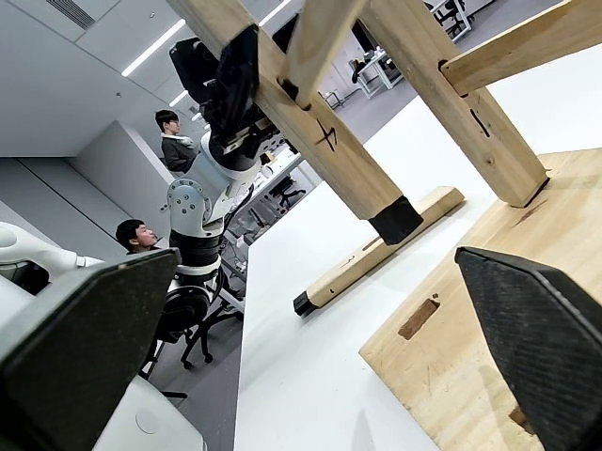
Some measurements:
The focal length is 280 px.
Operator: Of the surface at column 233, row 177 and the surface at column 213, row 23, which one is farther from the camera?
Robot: The more distant is the surface at column 233, row 177.
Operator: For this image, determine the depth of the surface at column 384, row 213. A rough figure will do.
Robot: The camera is 0.21 m from the surface at column 384, row 213.
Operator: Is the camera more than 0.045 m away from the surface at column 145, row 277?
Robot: yes
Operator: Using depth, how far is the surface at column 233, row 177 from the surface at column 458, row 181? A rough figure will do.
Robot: Estimated: 0.27 m.
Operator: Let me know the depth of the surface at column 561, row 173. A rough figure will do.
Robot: Roughly 0.22 m.
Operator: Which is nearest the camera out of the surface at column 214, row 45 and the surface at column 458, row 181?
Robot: It's the surface at column 214, row 45.
